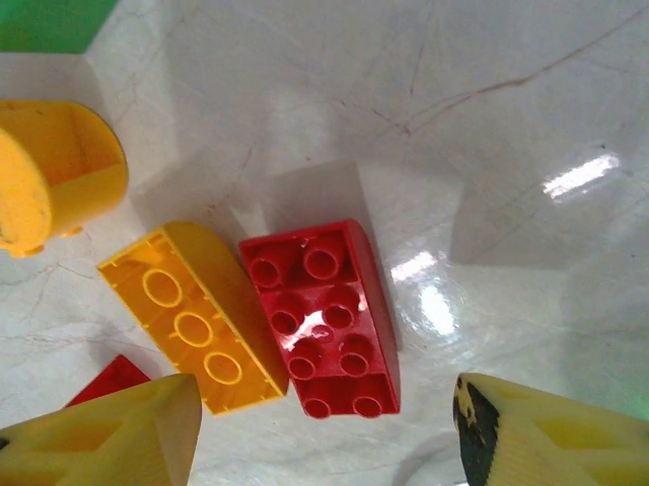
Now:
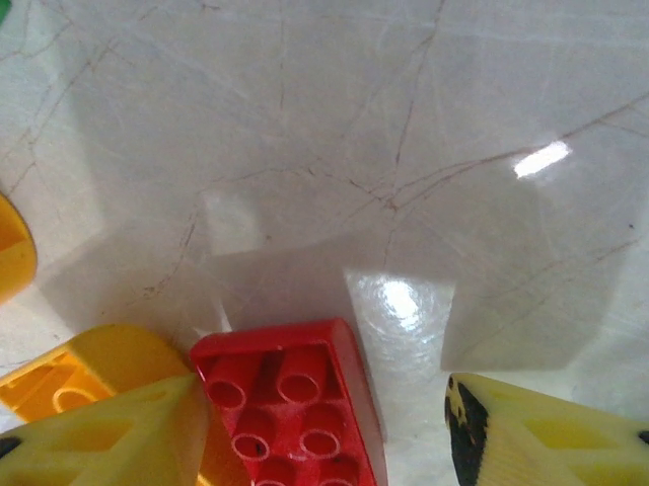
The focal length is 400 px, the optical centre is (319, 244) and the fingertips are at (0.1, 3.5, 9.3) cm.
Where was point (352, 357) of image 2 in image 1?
[367, 259]
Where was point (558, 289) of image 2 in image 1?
[544, 204]
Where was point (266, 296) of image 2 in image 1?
[303, 211]
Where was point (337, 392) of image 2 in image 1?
[352, 274]
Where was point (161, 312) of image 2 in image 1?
[220, 225]
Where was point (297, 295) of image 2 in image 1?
[328, 209]
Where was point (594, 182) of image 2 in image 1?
[570, 108]
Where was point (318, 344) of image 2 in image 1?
[338, 230]
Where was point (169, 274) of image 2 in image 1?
[228, 193]
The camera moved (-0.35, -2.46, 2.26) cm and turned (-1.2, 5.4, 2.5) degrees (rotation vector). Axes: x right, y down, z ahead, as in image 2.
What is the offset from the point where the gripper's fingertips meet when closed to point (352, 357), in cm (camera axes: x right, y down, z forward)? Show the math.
Same point in image 1: (367, 259)
Lens distortion: small
Corrected for the turn = (367, 259) rotated by (1.2, -5.4, -2.5) degrees = (329, 249)
Disparity in y = 249 − 357 = -108 px
Pixels from centre = 249 − 244 = 5 px
Depth = (focal length × move down − pixels from centre × move ahead) ÷ disparity = (400 × (-2.46) − 5 × 2.26) ÷ (-108) = (-984 − 11.3) ÷ (-108) = -995.3 ÷ (-108) = 9.2 cm
Right of the camera = (x − centre x) × depth ÷ focal length = (352 − 319) × 9.2 ÷ 400 = 0.8 cm
Down from the camera = (y − centre y) × depth ÷ focal length = (357 − 244) × 9.2 ÷ 400 = 2.6 cm
Offset = (right, down, depth) − fingertips = (0.8, 2.6, 9.2) − (0.1, 3.5, 9.3) = (0.7, -0.9, -0.1) cm
Would closing now pinch that exact spot? yes
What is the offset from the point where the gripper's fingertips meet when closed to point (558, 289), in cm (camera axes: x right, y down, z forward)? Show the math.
Same point in image 1: (544, 204)
Lens distortion: small
Corrected for the turn = (544, 204) rotated by (1.2, -5.4, -2.5) degrees = (495, 189)
Disparity in y = 189 − 289 = -100 px
Pixels from centre = 189 − 244 = -55 px
Depth = (focal length × move down − pixels from centre × move ahead) ÷ disparity = (400 × (-2.46) − (-55) × 2.26) ÷ (-100) = (-984 − (-124.3)) ÷ (-100) = -859.7 ÷ (-100) = 8.6 cm
Right of the camera = (x − centre x) × depth ÷ focal length = (558 − 319) × 8.6 ÷ 400 = 5.1 cm
Down from the camera = (y − centre y) × depth ÷ focal length = (289 − 244) × 8.6 ÷ 400 = 1.0 cm
Offset = (right, down, depth) − fingertips = (5.1, 1.0, 8.6) − (0.1, 3.5, 9.3) = (5.0, -2.5, -0.7) cm
Would closing now pinch that exact spot? no
